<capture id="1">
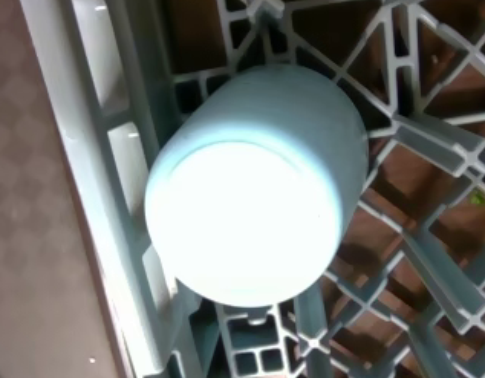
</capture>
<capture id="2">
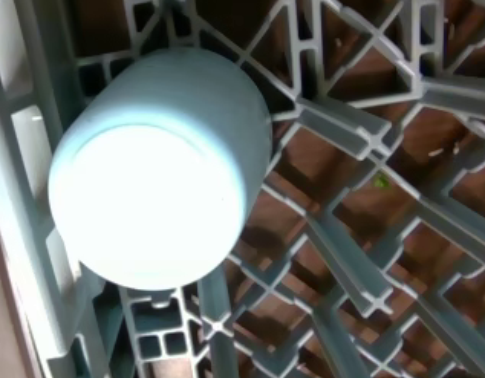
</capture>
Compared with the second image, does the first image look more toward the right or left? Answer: left
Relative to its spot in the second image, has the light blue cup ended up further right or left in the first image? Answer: right
